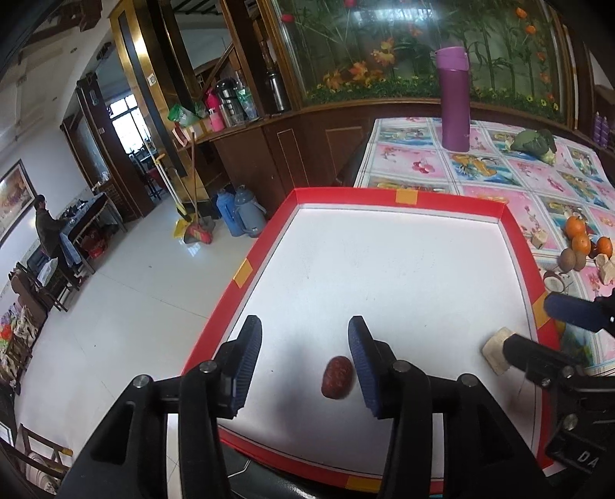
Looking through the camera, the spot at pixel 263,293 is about 0.213 meters away.
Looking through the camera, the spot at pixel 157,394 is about 0.062 meters away.
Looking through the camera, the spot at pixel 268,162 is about 1.423 meters away.
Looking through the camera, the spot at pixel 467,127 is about 0.334 meters away.
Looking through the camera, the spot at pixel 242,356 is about 0.089 meters away.
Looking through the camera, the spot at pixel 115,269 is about 2.084 meters away.
